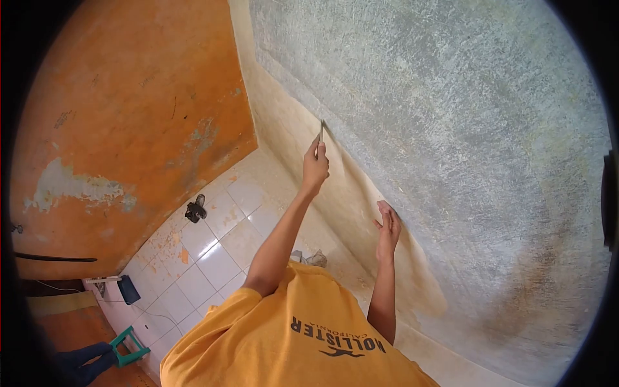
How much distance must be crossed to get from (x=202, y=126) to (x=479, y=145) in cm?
117.5

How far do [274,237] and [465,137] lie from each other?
16.09 inches

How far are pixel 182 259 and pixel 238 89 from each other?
142.5cm

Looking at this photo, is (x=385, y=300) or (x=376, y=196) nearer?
(x=385, y=300)

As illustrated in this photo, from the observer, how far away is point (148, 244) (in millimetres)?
1368

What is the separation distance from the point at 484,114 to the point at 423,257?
492 millimetres

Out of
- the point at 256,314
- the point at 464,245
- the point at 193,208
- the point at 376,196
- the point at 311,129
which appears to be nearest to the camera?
the point at 256,314

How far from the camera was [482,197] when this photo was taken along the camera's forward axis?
0.241 metres

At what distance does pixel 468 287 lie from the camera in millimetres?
385

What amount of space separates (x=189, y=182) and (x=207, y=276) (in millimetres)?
775

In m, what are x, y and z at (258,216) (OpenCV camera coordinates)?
(-0.445, 0.127, 1.541)

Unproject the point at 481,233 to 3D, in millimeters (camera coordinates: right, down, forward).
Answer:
(319, 62, 274)

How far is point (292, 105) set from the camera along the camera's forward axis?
0.634m

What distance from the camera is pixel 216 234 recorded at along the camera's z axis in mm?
1474

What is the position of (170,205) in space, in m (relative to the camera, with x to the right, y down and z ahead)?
(-1.198, 0.042, 1.342)

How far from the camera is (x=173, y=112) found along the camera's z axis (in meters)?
0.691

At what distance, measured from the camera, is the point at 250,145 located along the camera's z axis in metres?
1.492

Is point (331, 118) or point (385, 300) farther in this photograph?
point (331, 118)

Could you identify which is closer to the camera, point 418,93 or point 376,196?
point 418,93

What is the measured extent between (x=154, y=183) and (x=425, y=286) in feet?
5.115

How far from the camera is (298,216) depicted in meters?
0.449

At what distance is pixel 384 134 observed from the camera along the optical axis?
1.225 ft

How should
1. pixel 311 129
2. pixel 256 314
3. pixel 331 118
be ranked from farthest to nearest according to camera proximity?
pixel 311 129 → pixel 331 118 → pixel 256 314
